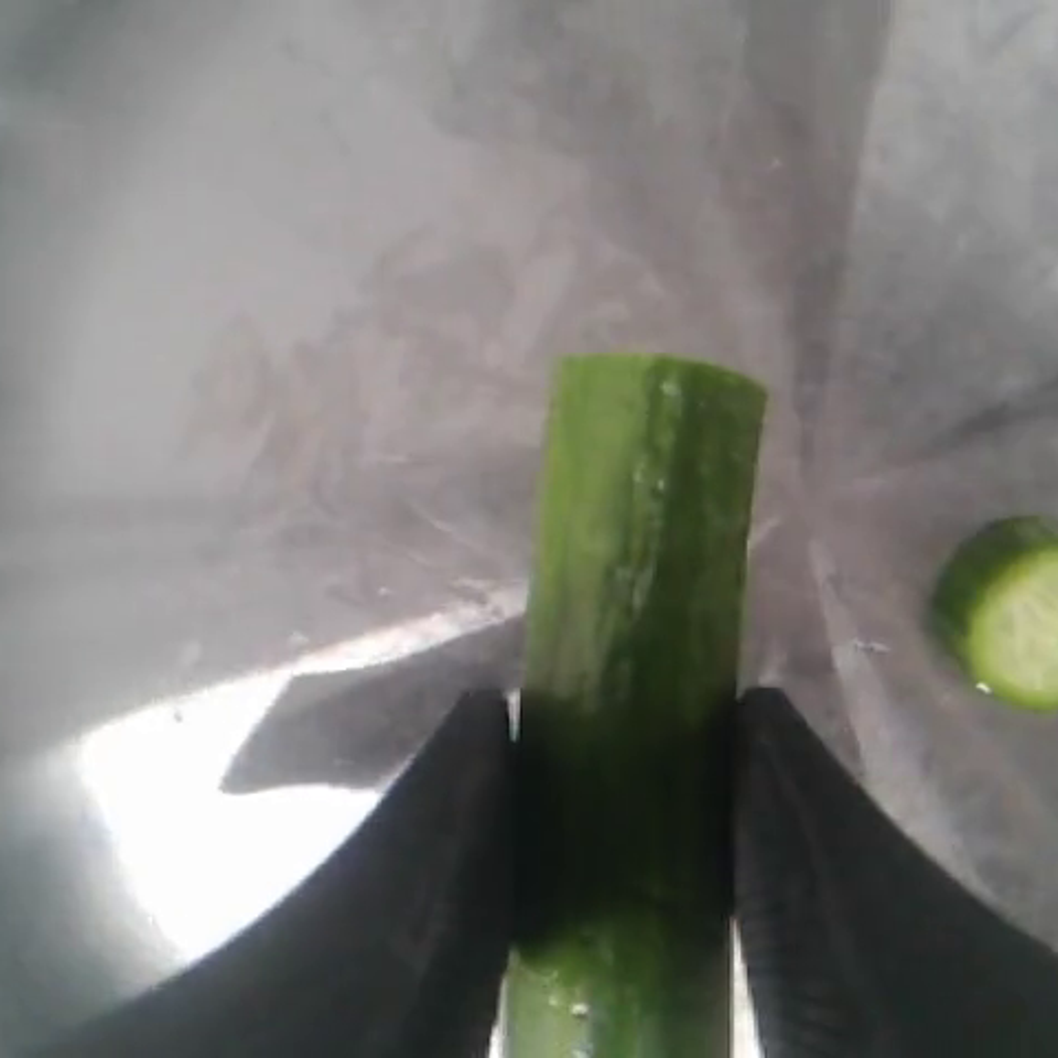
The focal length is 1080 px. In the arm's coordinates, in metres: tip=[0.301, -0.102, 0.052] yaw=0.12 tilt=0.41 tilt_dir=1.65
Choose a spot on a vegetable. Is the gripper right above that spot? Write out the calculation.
Vegetable: at (638, 620)
Spot straight below the gripper: (622, 769)
Offset right in the picture ≈ 0.001 m
Offset up in the picture ≈ 0.017 m
Picture right, in the arm's axes = (cos(yaw), sin(yaw)) = (cos(0.12), sin(0.12)) = (0.993, 0.120)
Picture up, in the arm's axes = (-sin(yaw), cos(yaw)) = (-0.120, 0.993)
Move = offset right · picture right + offset up · picture up = 0.001 · (0.993, 0.120) + 0.017 · (-0.120, 0.993) = (-0.001, 0.017) m
Goal = tip + move = (0.301, -0.102) + (-0.001, 0.017) = (0.300, -0.085) m
Distance to move = √((-0.001)² + 0.017²) = 0.017 m
Lined up (within 0.02 m)? 0.017 < 0.02, so yes
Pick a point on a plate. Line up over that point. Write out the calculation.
Plate: at (239, 331)
Spot straight below the gripper: (622, 769)
Offset right in the picture ≈ -0.054 m
Offset up in the picture ≈ 0.055 m
Picture right, in the arm's axes = (cos(yaw), sin(yaw)) = (cos(0.12), sin(0.12)) = (0.993, 0.120)
Picture up, in the arm's axes = (-sin(yaw), cos(yaw)) = (-0.120, 0.993)
Move = offset right · picture right + offset up · picture up = -0.054 · (0.993, 0.120) + 0.055 · (-0.120, 0.993) = (-0.060, 0.048) m
Goal = tip + move = (0.301, -0.102) + (-0.060, 0.048) = (0.241, -0.054) m
Distance to move = √((-0.060)² + 0.048²) = 0.077 m
Lined up before moving (within 0.02 m)? 0.077 ≥ 0.02, so no
